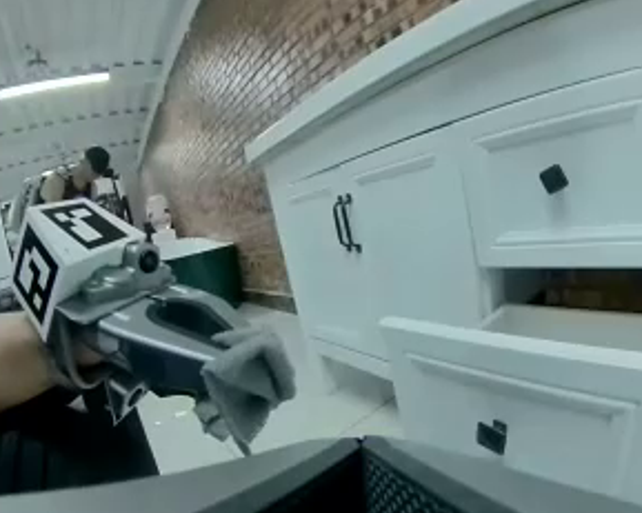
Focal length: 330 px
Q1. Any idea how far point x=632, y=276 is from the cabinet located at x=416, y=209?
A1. I get 59.6 cm.

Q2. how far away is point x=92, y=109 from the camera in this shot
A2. About 398.9 cm.

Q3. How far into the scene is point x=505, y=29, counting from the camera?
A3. About 34.6 cm from the camera.

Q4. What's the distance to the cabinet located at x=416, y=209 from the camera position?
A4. Roughly 55.7 cm.

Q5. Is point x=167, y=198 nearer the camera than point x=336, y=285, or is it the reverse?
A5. Point x=336, y=285 is nearer the lens.

